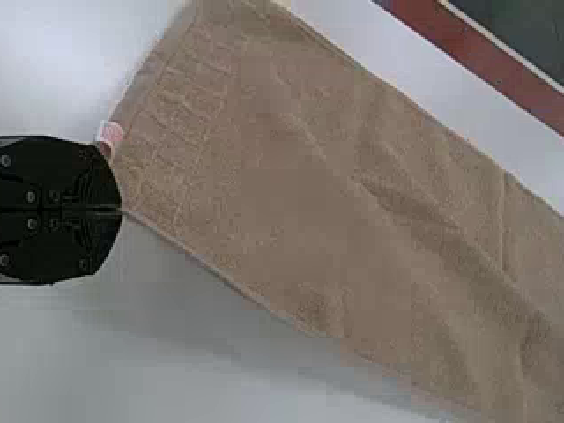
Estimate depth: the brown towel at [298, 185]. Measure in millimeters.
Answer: 330
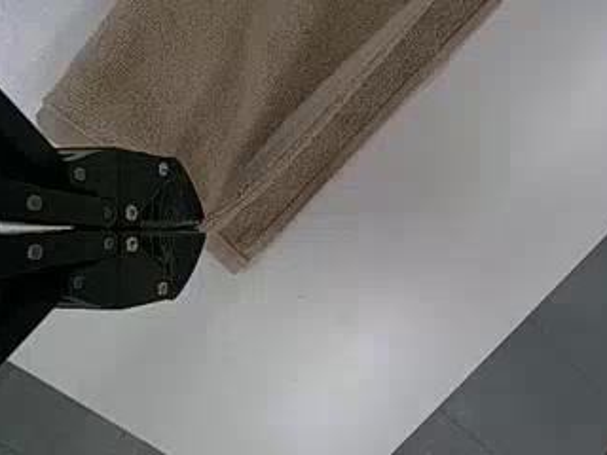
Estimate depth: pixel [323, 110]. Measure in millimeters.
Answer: 261
